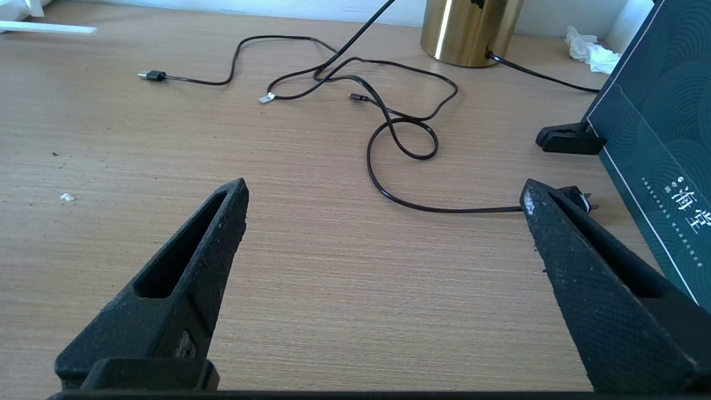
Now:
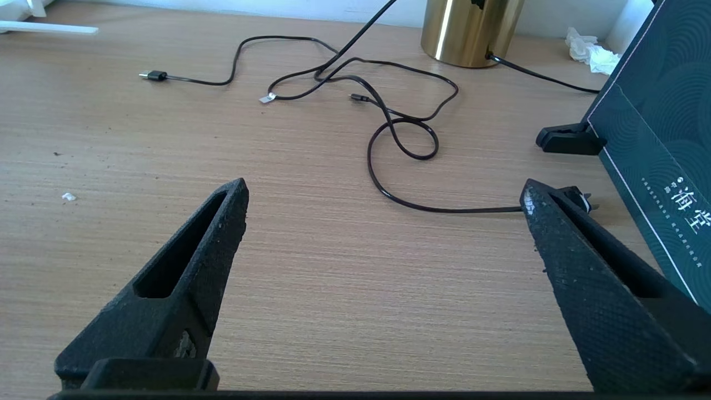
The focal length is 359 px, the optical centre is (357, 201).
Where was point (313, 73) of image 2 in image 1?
[312, 73]
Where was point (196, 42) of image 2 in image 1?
[195, 42]
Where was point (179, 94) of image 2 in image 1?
[178, 94]
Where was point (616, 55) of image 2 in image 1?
[616, 55]
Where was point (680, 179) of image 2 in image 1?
[680, 178]
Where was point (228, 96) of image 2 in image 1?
[227, 96]
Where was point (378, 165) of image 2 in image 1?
[377, 165]
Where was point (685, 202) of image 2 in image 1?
[685, 202]
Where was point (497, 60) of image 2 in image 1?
[497, 59]
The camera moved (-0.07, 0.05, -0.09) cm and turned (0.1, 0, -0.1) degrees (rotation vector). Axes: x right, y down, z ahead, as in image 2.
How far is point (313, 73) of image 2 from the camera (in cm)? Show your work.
In image 1: (312, 73)
Lens distortion: small
Without the rotation = (312, 73) rotated by (-0.1, 0, 0.1) degrees = (312, 74)
Parallax in x = 312 − 313 = -1 px, too small to triangulate
Depth ≈ 45.4 cm
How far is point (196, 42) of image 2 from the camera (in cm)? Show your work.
In image 1: (195, 42)
Lens distortion: small
Without the rotation = (195, 42) rotated by (-0.1, 0, 0.1) degrees = (195, 42)
Parallax in x = 195 − 196 = -1 px, too small to triangulate
Depth ≈ 49.0 cm
